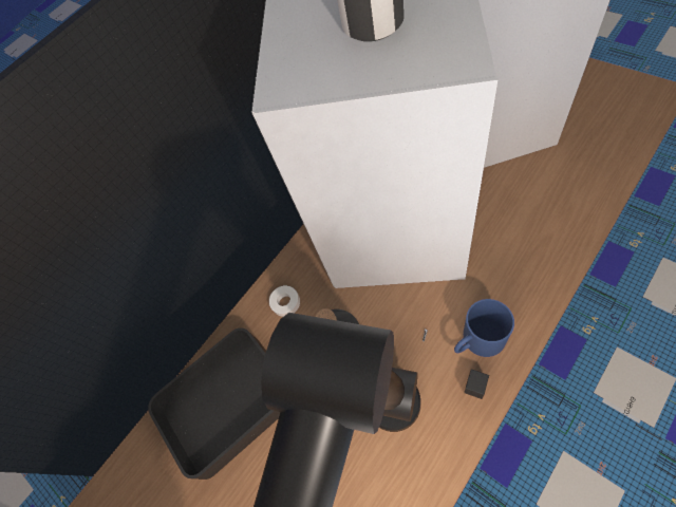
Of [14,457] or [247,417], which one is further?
[14,457]

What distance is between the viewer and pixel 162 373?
1.407 meters

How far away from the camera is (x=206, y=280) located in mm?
1364

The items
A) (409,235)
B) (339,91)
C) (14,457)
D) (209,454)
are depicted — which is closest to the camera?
(339,91)

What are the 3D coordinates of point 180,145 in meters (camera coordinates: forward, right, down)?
(1.045, -0.367, -0.252)

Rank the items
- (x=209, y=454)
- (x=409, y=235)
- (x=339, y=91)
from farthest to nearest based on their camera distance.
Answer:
1. (x=209, y=454)
2. (x=409, y=235)
3. (x=339, y=91)

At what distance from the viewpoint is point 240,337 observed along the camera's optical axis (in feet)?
3.289

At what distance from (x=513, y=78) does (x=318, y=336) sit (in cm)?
76.0

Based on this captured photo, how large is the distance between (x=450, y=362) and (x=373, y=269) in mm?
246

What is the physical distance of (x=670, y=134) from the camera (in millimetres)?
1763

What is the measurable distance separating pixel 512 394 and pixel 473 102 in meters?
0.584

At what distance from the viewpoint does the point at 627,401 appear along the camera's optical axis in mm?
1362

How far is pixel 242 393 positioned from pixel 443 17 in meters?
0.791

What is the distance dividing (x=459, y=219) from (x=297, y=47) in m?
0.384

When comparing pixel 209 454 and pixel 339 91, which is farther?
pixel 209 454

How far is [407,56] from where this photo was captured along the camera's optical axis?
1.836 feet

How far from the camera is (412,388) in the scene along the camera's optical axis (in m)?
0.751

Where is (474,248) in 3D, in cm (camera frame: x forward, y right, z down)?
(102.4, 31.2, -1.1)

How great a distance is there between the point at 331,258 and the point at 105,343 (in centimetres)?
67.1

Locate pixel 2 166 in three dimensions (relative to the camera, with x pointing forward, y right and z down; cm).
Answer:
(76.7, -57.3, -14.9)

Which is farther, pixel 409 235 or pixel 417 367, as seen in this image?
pixel 417 367

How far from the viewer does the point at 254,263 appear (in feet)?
5.014

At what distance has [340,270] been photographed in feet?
3.147
